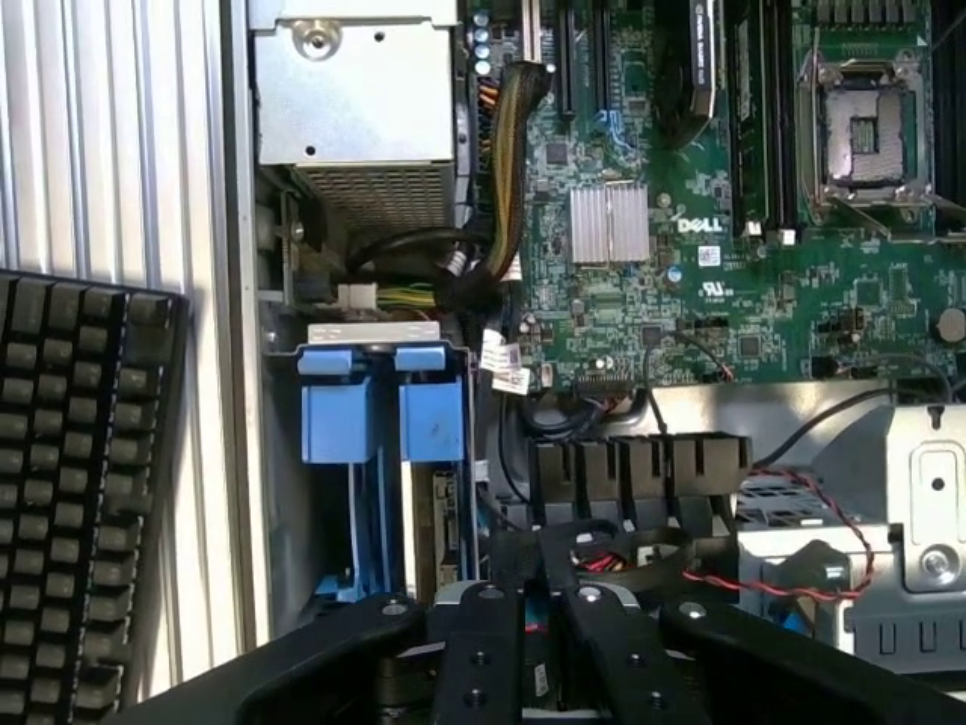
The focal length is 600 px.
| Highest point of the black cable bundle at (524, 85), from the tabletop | 9.9 cm |
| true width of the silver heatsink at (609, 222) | 4.3 cm |
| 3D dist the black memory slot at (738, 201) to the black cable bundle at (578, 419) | 15.6 cm |
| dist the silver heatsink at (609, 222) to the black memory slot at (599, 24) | 11.6 cm |
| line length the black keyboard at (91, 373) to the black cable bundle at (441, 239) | 21.2 cm |
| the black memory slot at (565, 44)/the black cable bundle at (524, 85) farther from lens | The black memory slot |
